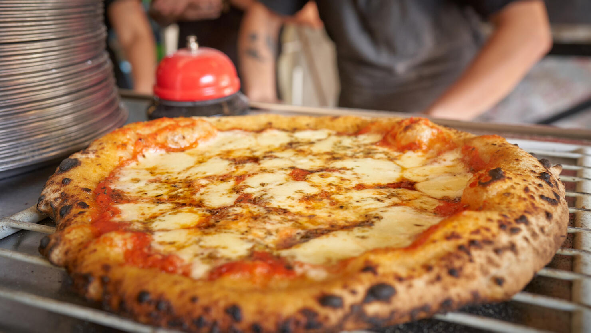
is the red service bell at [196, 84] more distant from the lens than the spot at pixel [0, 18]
yes

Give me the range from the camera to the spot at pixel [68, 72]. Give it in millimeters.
466 mm

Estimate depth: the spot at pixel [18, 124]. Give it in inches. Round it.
17 in

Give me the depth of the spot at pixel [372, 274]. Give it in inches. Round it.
12 in

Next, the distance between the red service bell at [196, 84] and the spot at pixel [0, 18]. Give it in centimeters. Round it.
16 cm

